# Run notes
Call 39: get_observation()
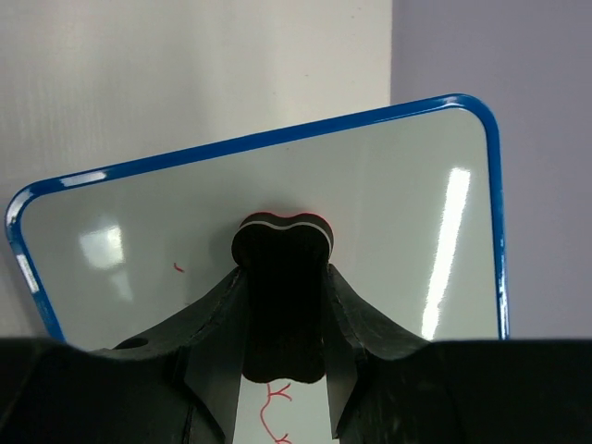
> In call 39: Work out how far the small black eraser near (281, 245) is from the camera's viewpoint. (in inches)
5.4
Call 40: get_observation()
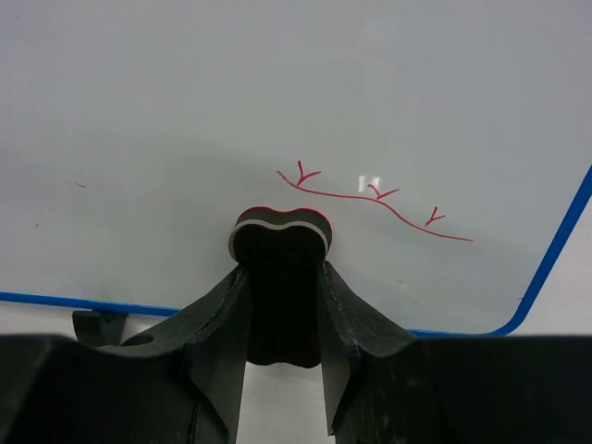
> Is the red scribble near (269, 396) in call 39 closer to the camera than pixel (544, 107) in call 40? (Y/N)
N.
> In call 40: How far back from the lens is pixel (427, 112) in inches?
5.1
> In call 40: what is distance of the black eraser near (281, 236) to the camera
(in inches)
5.3
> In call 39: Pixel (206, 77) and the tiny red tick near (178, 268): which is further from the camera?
pixel (206, 77)
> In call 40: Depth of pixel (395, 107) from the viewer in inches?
5.1
